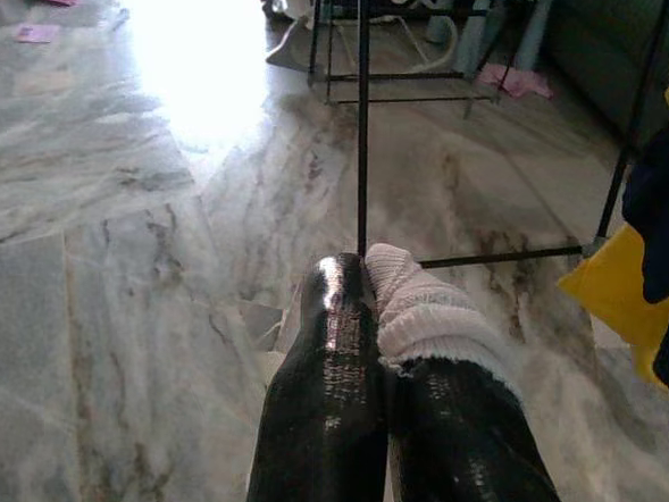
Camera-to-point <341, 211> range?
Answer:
109.8 centimeters
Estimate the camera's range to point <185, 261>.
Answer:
96.9 centimeters
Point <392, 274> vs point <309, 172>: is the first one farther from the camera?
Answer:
No
